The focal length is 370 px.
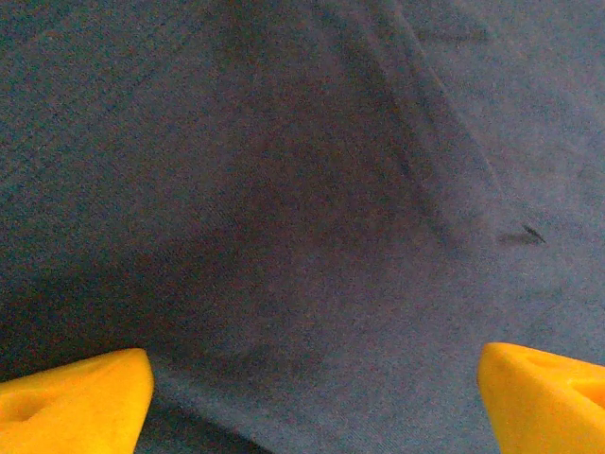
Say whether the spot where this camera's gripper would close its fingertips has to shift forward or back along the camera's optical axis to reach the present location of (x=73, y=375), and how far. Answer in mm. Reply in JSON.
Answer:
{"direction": "back", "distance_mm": 18}

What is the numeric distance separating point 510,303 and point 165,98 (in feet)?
0.498

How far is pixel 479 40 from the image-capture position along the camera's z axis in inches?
6.04

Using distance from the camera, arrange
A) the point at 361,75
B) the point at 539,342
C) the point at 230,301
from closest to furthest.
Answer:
the point at 230,301
the point at 361,75
the point at 539,342

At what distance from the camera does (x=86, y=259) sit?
0.309 ft

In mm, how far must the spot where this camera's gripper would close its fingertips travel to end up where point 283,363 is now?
23

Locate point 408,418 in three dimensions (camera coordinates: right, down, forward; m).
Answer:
(0.037, 0.068, 0.131)

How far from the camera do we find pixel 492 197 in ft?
0.499

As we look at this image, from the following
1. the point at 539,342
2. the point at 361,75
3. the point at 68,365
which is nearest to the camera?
the point at 68,365

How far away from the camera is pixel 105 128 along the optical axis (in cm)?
9.7

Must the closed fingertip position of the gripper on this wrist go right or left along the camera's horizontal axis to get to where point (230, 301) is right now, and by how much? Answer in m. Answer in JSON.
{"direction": "left", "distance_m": 0.024}

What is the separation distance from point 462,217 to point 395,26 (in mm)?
77

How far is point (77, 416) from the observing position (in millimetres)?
67

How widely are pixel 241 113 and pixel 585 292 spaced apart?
178mm

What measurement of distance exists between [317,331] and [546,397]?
66 millimetres

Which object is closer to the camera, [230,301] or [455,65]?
[230,301]

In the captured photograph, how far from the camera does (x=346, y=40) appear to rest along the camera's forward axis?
0.419 ft

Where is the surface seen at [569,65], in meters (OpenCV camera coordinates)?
(0.128, -0.078, 0.176)

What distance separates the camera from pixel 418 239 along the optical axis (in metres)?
0.136

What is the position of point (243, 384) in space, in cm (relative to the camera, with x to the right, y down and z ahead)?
(-1.9, 4.7, 10.9)

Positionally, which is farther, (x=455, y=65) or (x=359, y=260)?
(x=455, y=65)

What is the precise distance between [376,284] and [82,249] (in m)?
0.090

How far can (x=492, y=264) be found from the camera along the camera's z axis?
0.150 metres

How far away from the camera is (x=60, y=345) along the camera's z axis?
0.300ft

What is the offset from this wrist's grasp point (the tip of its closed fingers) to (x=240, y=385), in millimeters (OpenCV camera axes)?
(-21, 12, 15)

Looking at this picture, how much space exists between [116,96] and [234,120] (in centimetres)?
3.2

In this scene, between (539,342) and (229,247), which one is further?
(539,342)
